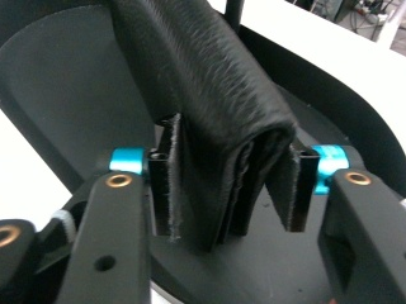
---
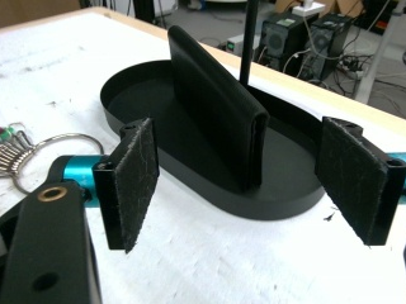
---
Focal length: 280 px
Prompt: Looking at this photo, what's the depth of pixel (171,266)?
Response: 211 millimeters.

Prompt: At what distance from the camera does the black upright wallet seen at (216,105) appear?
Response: 255 millimeters.

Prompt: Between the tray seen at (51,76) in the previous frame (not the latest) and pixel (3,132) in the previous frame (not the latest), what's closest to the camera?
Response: Pixel (3,132) in the previous frame (not the latest).

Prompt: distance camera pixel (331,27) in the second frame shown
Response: 1509 millimeters.

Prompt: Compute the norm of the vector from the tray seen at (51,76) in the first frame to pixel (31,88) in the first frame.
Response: 16 millimeters.

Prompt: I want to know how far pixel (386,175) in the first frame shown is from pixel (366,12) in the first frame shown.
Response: 1813 millimeters.

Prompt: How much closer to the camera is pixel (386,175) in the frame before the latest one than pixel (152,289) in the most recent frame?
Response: 54 millimeters.

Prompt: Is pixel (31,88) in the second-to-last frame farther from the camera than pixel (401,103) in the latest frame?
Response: No.

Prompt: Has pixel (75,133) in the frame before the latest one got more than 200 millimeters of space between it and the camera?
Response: No.

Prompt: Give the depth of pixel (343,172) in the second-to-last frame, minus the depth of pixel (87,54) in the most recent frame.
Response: -411 millimeters.

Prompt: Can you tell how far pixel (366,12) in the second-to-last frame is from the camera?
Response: 1549 millimeters.

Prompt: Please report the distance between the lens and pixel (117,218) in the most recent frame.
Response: 78 millimeters.

